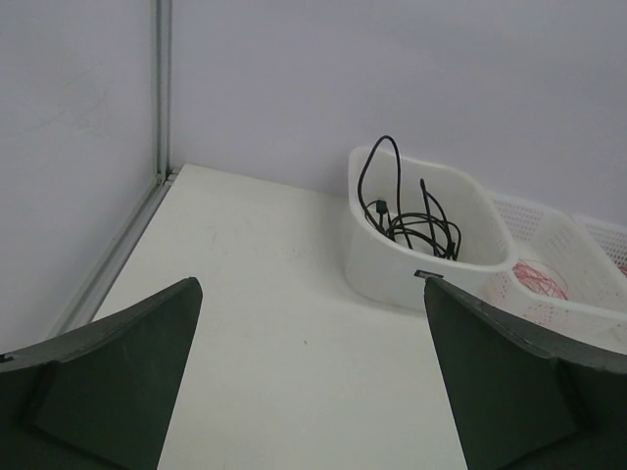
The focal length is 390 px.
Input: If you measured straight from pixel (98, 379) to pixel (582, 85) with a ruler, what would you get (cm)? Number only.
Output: 94
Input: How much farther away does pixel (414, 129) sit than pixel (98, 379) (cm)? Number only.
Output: 73
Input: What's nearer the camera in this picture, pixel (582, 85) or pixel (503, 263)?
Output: pixel (503, 263)
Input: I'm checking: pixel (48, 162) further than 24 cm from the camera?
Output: Yes
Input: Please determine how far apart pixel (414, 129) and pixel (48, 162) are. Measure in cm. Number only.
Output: 65
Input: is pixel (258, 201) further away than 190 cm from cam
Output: No
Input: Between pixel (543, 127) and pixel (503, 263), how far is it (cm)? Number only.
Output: 39
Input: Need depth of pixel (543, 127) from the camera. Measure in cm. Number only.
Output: 80
